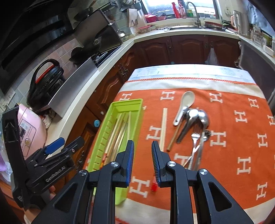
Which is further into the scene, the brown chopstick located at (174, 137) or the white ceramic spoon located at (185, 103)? white ceramic spoon
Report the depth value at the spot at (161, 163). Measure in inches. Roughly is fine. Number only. 3
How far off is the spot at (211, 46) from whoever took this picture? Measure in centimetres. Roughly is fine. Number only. 66
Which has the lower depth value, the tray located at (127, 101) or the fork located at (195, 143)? fork
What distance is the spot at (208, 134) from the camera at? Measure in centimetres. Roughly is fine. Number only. 23
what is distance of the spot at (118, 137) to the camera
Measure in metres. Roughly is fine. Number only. 0.32
